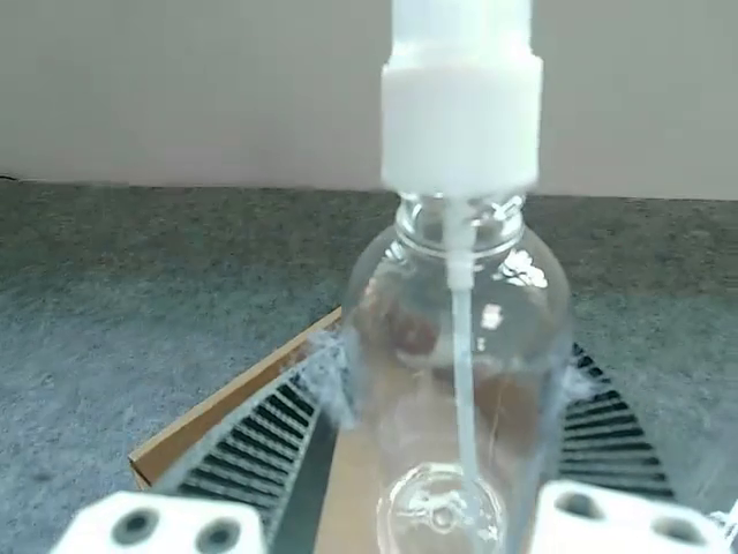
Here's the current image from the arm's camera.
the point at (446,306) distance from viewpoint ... 10 cm
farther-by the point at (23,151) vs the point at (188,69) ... 8 cm
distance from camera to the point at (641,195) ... 39 cm
